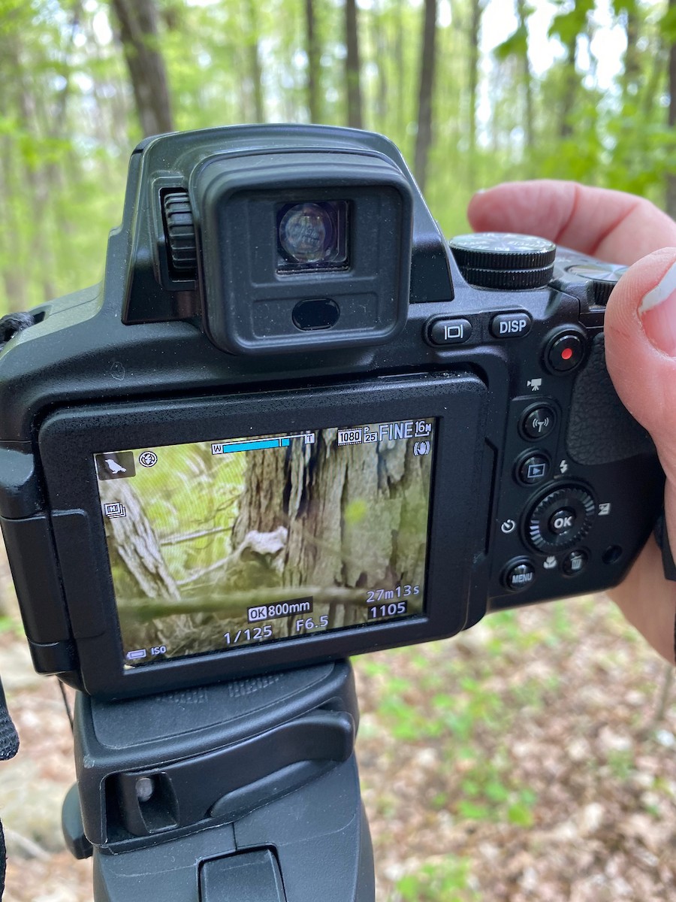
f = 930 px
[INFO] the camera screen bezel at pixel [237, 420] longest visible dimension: 8.2 cm.
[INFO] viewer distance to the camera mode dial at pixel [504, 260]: 18.9 cm.
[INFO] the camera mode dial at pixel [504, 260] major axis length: 2.1 cm.
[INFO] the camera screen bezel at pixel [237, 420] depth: 17.0 cm.
